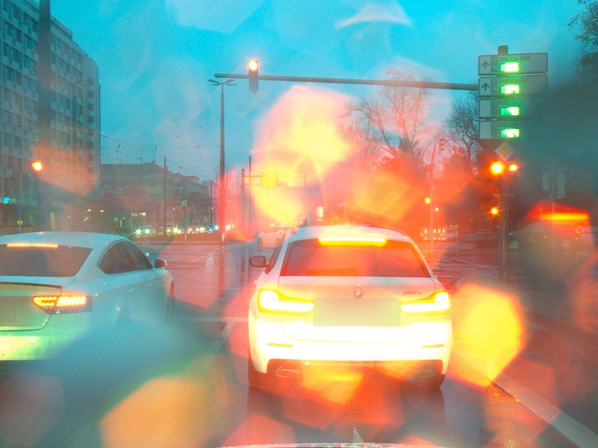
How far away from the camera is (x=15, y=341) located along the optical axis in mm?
4970

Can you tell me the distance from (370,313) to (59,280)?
2658 mm

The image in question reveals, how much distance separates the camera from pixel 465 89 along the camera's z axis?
1633cm

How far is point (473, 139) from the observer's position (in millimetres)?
16479

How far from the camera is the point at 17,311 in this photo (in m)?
5.02

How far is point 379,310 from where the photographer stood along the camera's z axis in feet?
15.8

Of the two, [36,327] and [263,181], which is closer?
[36,327]

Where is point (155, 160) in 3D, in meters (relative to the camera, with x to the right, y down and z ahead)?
(-11.55, -4.86, 48.79)

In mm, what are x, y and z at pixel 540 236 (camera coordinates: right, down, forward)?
(13206, 663, 32724)

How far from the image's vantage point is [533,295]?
12688mm

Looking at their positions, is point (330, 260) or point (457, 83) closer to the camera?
point (330, 260)

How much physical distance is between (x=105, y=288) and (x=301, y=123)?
64.2 metres

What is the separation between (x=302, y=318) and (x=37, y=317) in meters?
2.21

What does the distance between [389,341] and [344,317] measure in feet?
1.32

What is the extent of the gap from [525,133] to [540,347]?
967 cm

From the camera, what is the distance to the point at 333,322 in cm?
482

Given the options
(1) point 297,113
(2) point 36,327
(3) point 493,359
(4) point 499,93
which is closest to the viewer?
(3) point 493,359

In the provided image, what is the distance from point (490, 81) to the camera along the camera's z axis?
1620 centimetres

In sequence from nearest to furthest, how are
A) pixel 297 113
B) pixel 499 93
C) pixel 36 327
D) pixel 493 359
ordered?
pixel 493 359
pixel 36 327
pixel 499 93
pixel 297 113

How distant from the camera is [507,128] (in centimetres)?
1613

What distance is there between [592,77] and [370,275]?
43.5 feet

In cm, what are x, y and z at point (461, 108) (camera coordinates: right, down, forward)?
(445, -302, 1641)

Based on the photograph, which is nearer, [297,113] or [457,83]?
[457,83]
